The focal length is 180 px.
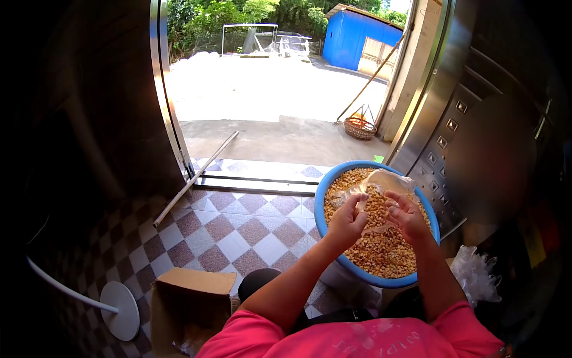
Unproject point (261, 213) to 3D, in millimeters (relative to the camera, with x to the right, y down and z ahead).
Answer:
(-202, 173, 1031)

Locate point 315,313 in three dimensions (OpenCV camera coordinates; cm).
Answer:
(8.9, 59.8, 68.6)

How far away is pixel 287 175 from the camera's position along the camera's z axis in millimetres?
1319

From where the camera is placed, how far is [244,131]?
1.998 meters

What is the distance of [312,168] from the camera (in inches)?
59.50

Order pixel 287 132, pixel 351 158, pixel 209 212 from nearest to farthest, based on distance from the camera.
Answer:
pixel 209 212 → pixel 351 158 → pixel 287 132

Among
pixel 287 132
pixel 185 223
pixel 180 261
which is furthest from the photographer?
pixel 287 132

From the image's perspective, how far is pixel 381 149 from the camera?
202.7cm

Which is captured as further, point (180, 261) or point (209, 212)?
point (209, 212)

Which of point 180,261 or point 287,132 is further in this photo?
point 287,132

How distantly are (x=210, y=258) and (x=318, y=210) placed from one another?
2.169 ft

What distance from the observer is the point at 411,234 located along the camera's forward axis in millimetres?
323

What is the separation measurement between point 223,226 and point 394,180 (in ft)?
2.799

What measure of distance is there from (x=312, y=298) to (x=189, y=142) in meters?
1.906

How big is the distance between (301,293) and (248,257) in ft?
2.033

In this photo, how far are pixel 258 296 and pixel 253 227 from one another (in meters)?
0.684

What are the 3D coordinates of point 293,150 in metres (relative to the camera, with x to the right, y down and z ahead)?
(-0.026, -0.312, 1.729)

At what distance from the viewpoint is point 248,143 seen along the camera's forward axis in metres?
1.773

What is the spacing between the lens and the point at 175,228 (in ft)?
2.832

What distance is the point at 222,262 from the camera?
801 mm

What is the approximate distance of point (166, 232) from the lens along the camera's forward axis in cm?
82.9

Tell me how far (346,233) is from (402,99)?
206.8 centimetres

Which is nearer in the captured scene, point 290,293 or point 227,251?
point 290,293
